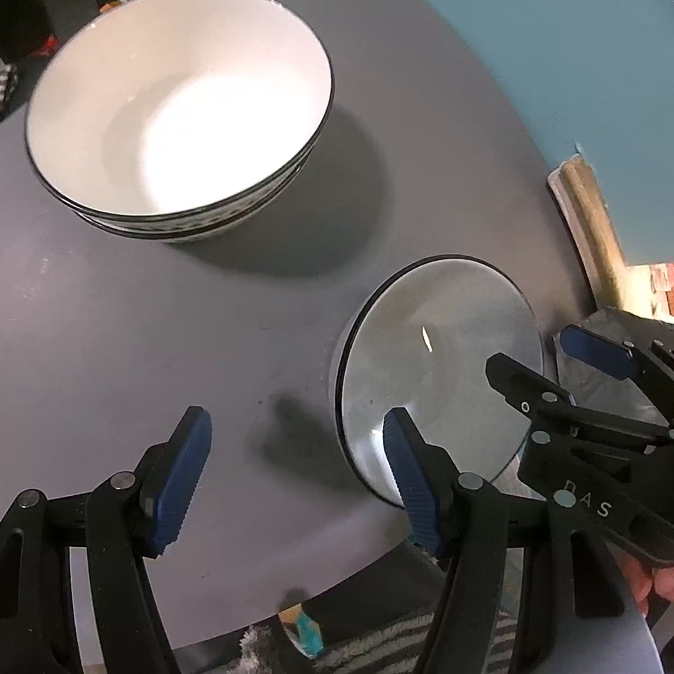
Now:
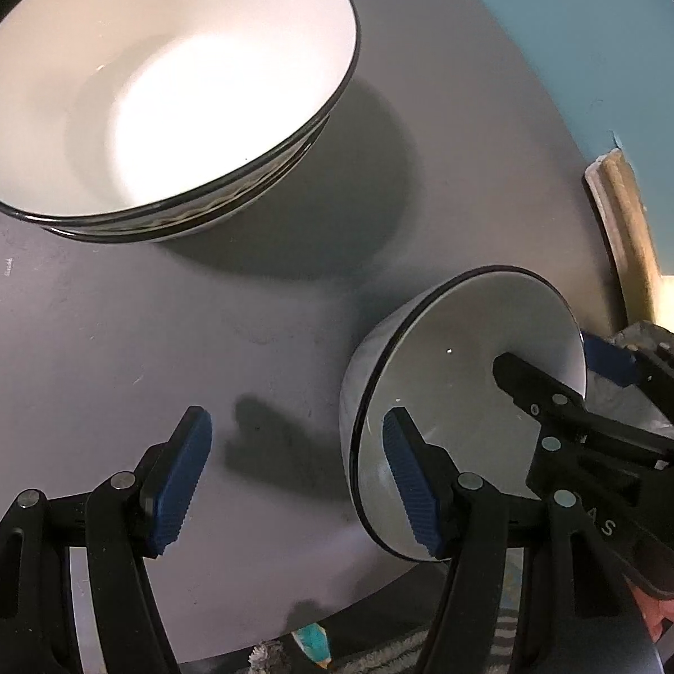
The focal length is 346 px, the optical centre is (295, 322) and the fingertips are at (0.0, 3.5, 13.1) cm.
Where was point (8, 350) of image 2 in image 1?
[40, 341]
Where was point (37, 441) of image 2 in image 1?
[61, 429]
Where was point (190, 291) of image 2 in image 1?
[205, 287]
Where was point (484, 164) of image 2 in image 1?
[453, 176]
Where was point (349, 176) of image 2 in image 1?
[333, 192]
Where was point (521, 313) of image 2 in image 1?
[477, 299]
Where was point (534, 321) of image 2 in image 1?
[490, 306]
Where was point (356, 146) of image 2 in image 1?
[339, 166]
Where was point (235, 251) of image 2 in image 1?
[240, 253]
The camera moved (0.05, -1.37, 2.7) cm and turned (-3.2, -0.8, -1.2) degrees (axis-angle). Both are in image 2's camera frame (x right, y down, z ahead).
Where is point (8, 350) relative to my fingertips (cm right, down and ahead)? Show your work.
Match in image 1: (40, 341)
Lens distortion: too large to triangulate
Estimated depth ≈ 11.8 cm
Right of the camera ≈ -13.2 cm
Down from the camera ≈ 1.3 cm
Offset = (right, down, depth) - fingertips = (-13.2, 1.3, 11.8) - (0.0, 3.5, 13.1) = (-13.2, -2.2, -1.3) cm
Between the fingers? no
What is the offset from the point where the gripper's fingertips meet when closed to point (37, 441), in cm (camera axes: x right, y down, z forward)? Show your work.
Match in image 1: (61, 429)
Lens distortion: too large to triangulate
Estimated depth ≈ 12.2 cm
Right of the camera ≈ -12.1 cm
Down from the camera ≈ 5.6 cm
Offset = (right, down, depth) - fingertips = (-12.1, 5.6, 12.2) - (0.0, 3.5, 13.1) = (-12.1, 2.1, -0.9) cm
Between the fingers? no
